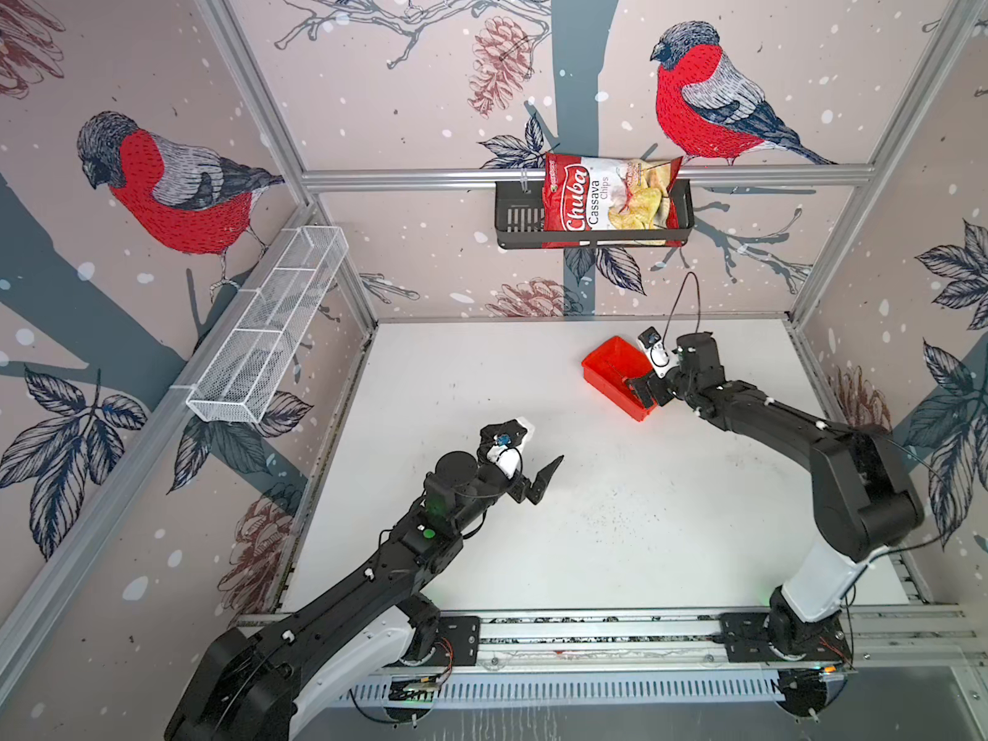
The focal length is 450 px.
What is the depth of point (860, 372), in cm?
101.8
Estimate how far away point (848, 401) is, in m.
1.065
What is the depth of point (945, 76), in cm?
78.7
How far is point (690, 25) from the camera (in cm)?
78.1
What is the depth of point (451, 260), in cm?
113.1
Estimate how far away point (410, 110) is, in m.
0.870
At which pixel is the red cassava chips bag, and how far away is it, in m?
(583, 192), 0.890 m
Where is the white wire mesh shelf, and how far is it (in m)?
(238, 386), 0.706 m
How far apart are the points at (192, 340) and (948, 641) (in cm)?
132.7
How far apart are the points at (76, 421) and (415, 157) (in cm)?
68.6
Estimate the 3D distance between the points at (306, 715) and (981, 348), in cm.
105.0
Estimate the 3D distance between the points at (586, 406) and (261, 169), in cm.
81.1
